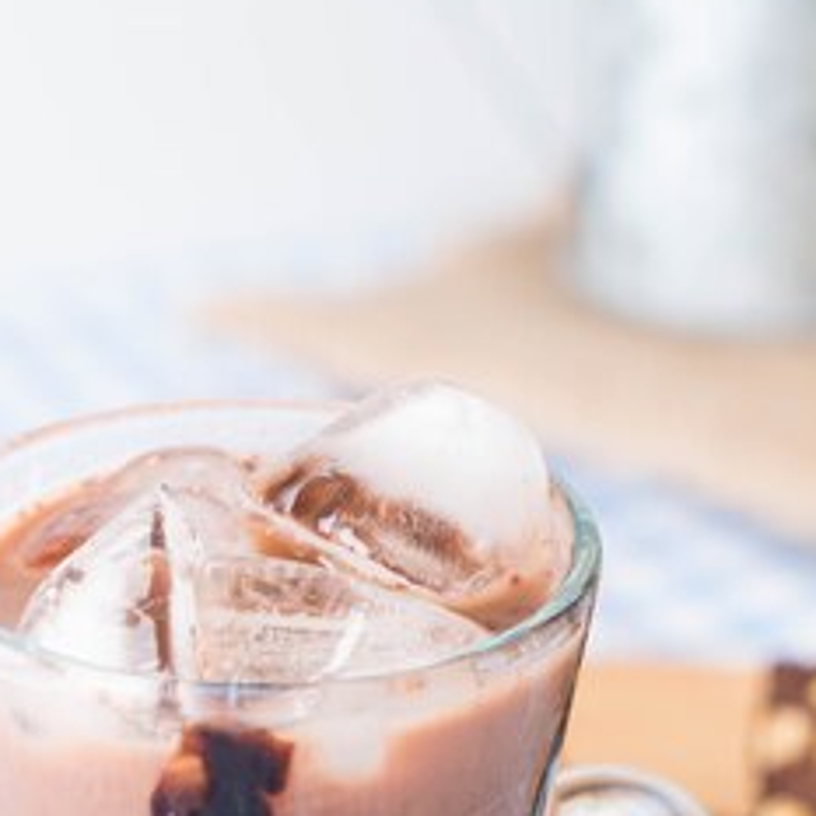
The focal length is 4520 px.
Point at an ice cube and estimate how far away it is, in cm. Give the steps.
Pixel: (432, 499)
Edge pixels: (299, 446), (565, 551)
Span in pixels = √((565 − 299)² + (551 − 446)²) = 286 px
Actual span ≈ 3.1 cm
Distance from the camera = focal length × actual span ÷ span in pixels = 4520 × 3.1 ÷ 286 = 49.0 cm
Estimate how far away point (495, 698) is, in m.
0.467
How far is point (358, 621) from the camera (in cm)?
46.4
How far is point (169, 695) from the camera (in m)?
0.452
